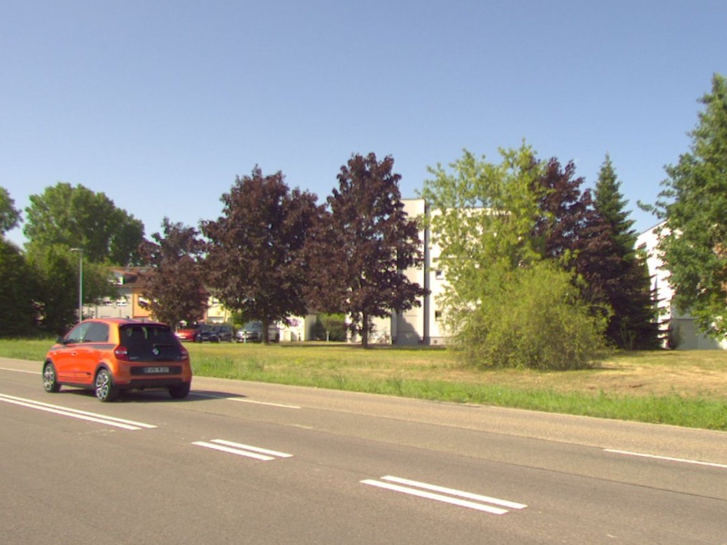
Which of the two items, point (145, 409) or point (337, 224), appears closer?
point (145, 409)

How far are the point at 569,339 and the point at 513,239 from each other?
8.08 meters

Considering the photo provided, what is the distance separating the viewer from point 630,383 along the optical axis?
15740 millimetres

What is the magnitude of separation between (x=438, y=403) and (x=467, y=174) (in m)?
18.1

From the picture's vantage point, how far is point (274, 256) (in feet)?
131

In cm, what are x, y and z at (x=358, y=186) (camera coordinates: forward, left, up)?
(3415, 23, 426)

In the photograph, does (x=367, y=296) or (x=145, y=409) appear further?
(x=367, y=296)

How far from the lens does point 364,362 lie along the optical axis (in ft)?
83.6

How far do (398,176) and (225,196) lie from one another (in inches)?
457

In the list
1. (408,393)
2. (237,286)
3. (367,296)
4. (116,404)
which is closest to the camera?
(116,404)

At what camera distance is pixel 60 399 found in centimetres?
1298

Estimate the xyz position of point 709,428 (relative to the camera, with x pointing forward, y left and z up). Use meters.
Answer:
(9.78, -5.33, -2.33)

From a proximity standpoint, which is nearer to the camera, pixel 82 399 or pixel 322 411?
pixel 322 411

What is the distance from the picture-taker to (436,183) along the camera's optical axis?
2964 centimetres

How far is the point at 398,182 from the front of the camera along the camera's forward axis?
35427mm

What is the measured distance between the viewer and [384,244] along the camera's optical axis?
107ft

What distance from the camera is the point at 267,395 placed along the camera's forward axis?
14454 millimetres

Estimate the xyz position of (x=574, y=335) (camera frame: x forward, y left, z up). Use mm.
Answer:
(18334, -5965, -1716)

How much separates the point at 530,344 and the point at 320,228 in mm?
19509

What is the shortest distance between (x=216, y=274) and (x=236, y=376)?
94.4 ft

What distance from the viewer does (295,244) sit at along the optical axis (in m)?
41.0

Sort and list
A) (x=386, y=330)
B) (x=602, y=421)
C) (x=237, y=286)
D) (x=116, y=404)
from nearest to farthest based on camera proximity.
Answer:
1. (x=602, y=421)
2. (x=116, y=404)
3. (x=237, y=286)
4. (x=386, y=330)

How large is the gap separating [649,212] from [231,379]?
15.0 meters
